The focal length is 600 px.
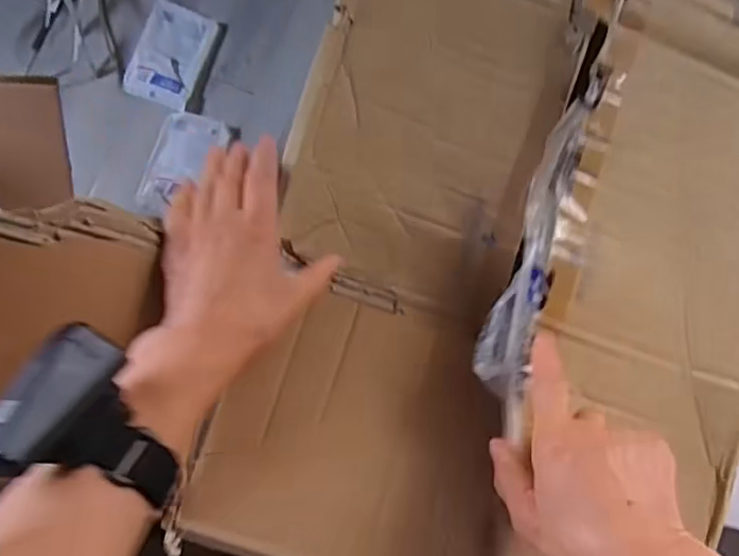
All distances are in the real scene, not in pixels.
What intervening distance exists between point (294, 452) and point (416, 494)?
100 mm

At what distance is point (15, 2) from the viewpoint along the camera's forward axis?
3.777 feet

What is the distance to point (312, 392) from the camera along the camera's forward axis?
1.549ft

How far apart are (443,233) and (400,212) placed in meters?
0.040

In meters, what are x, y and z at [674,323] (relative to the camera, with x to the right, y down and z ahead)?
(0.246, 0.036, 0.456)

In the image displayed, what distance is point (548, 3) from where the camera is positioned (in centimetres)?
48.5

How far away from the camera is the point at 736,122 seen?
0.463m

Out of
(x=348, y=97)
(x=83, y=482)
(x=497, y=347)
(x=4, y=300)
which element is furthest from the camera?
(x=348, y=97)

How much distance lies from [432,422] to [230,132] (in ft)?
2.744

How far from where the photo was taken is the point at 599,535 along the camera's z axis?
295mm

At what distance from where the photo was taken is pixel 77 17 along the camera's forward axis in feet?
3.672

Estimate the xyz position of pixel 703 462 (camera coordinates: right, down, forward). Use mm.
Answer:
(260, 143, 435)

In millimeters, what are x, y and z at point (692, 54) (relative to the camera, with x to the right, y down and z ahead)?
(262, -180, 464)

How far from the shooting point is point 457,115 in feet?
1.648

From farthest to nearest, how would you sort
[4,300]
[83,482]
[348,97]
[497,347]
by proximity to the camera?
[348,97], [497,347], [4,300], [83,482]

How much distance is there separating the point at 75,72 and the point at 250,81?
29.8 centimetres

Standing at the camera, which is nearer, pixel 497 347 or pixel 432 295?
pixel 497 347

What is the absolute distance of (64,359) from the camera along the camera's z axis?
289 millimetres

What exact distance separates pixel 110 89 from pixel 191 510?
913mm

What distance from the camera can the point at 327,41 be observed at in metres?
0.484

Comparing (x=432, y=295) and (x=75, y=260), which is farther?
(x=432, y=295)

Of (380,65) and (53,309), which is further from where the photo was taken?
(380,65)

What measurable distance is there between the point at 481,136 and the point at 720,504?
13.71 inches
